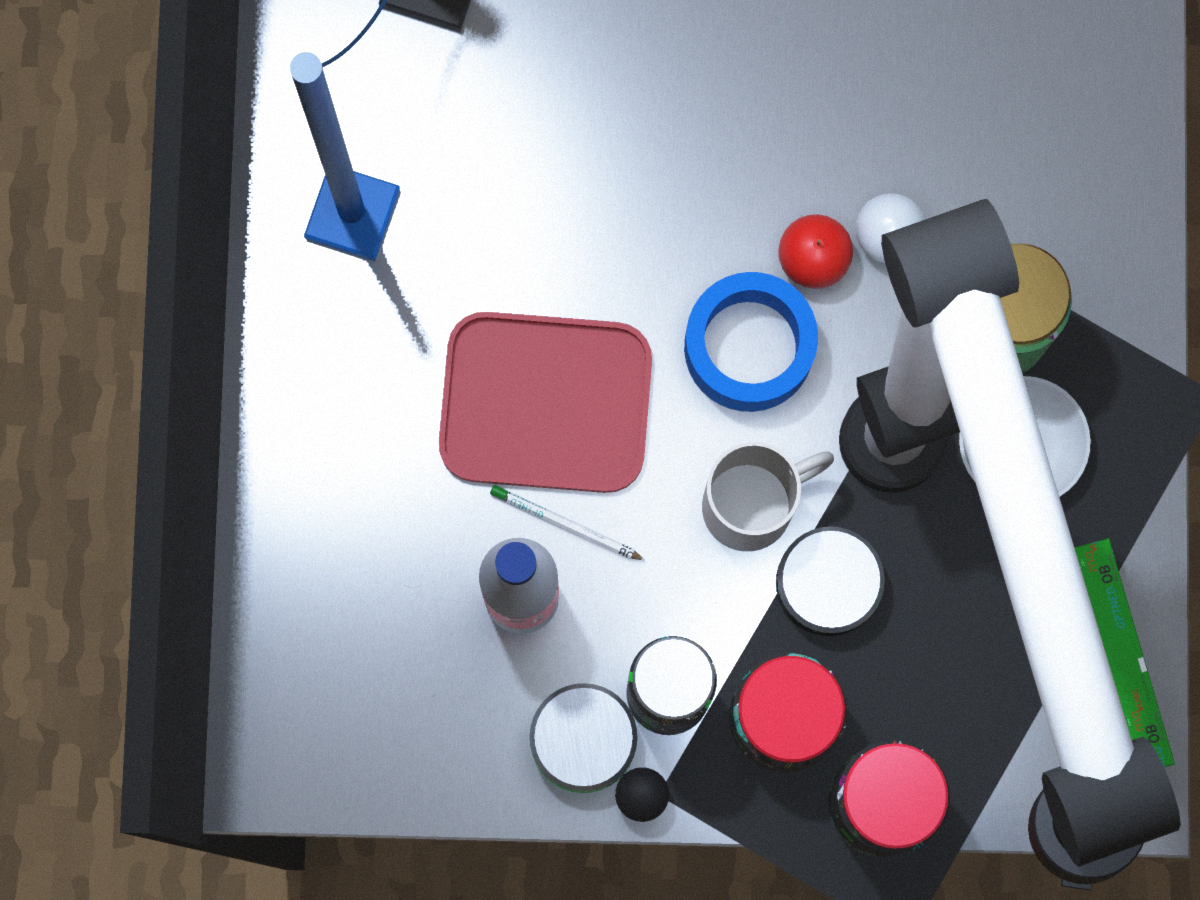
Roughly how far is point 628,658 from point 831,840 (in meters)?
0.22

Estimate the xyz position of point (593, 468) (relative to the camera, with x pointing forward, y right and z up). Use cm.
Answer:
(250.2, -0.5, -1.5)

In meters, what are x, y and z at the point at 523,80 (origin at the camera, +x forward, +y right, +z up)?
(2.555, -0.063, 0.305)

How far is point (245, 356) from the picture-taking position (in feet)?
8.26

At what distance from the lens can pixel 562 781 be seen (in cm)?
243.1

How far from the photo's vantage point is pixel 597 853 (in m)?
3.36

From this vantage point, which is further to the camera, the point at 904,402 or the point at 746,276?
the point at 746,276

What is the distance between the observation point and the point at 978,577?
98.12 inches

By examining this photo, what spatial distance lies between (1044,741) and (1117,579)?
0.14m

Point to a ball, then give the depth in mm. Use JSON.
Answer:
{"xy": [642, 794], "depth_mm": 2421}

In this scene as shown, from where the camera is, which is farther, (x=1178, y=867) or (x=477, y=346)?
(x=1178, y=867)

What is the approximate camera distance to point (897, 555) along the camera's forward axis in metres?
2.50

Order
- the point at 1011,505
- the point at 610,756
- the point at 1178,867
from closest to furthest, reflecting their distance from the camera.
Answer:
the point at 1011,505
the point at 610,756
the point at 1178,867

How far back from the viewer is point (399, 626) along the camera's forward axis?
248.4 centimetres

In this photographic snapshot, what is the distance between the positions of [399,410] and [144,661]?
414 mm

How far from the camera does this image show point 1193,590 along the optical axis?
3.41m

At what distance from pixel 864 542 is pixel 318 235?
0.51 metres

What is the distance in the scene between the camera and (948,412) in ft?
7.54
